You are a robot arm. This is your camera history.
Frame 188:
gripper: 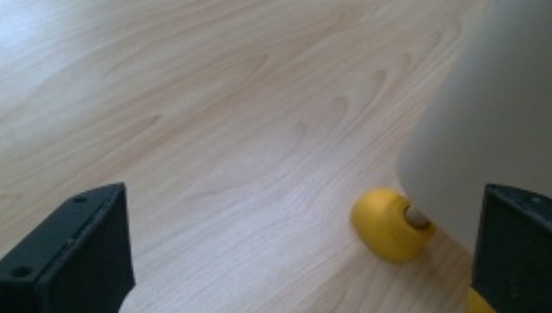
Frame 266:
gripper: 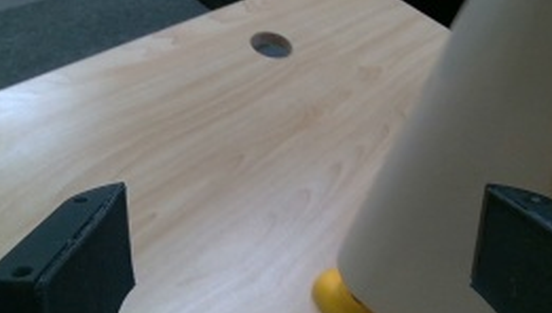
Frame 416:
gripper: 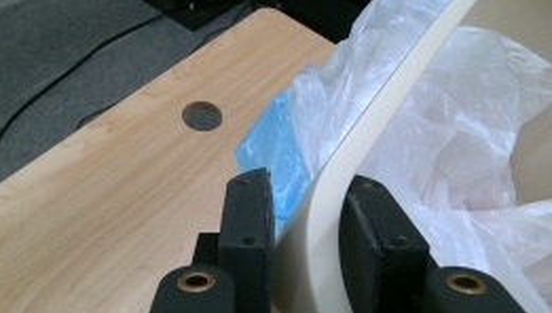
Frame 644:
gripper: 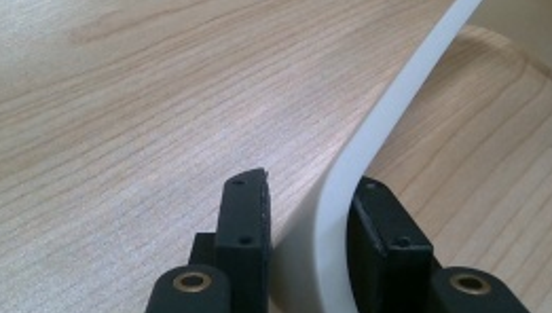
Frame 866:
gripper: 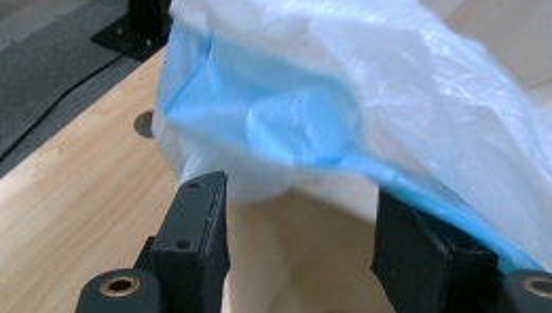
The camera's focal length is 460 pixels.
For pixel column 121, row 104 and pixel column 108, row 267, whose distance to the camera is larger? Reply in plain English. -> Out of pixel column 121, row 104 and pixel column 108, row 267, the one further from the camera is pixel column 121, row 104.
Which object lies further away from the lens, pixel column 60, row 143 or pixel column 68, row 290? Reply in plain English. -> Given pixel column 60, row 143 and pixel column 68, row 290, the farther one from the lens is pixel column 60, row 143.
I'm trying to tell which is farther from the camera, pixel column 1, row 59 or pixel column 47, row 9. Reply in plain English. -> Comparing how far pixel column 1, row 59 and pixel column 47, row 9 are from the camera, the farther is pixel column 47, row 9.
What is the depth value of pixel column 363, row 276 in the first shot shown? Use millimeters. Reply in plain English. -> The camera sees pixel column 363, row 276 in the first shot shown at a depth of 252 mm.
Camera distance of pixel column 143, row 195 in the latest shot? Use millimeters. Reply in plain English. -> Looking through the camera, pixel column 143, row 195 in the latest shot is about 472 mm away.
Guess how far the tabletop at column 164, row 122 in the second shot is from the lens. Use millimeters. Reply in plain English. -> The distance between the lens and the tabletop at column 164, row 122 in the second shot is 415 mm.
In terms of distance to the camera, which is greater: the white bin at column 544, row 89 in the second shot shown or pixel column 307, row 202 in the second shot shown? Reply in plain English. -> When the white bin at column 544, row 89 in the second shot shown and pixel column 307, row 202 in the second shot shown are compared by camera distance, the farther is pixel column 307, row 202 in the second shot shown.
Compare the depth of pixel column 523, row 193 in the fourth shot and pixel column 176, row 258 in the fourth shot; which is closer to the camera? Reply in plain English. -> Between pixel column 523, row 193 in the fourth shot and pixel column 176, row 258 in the fourth shot, the one that comes first in depth is pixel column 176, row 258 in the fourth shot.
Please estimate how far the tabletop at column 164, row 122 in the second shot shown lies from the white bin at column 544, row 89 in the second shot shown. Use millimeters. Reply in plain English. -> Straight-line distance, the tabletop at column 164, row 122 in the second shot shown to the white bin at column 544, row 89 in the second shot shown: 332 mm.
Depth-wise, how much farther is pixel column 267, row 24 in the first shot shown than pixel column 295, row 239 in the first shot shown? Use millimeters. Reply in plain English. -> The distance from the camera to pixel column 267, row 24 in the first shot shown exceeds that to pixel column 295, row 239 in the first shot shown by 105 mm.
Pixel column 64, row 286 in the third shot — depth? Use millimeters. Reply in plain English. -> The range from the camera to pixel column 64, row 286 in the third shot is 403 mm.
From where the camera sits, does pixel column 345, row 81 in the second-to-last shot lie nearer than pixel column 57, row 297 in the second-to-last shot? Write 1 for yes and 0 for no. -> 0
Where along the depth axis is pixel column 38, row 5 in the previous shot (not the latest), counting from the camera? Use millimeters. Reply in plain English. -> Pixel column 38, row 5 in the previous shot (not the latest) has a depth from the camera of 141 mm.
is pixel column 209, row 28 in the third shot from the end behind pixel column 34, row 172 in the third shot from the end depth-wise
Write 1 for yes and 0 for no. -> 1
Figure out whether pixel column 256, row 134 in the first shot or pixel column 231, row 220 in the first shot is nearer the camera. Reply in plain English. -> Between pixel column 231, row 220 in the first shot and pixel column 256, row 134 in the first shot, the one that comes first in depth is pixel column 231, row 220 in the first shot.
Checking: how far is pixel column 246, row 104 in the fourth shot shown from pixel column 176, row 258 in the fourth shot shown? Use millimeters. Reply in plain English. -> The direct distance between pixel column 246, row 104 in the fourth shot shown and pixel column 176, row 258 in the fourth shot shown works out to 54 mm.
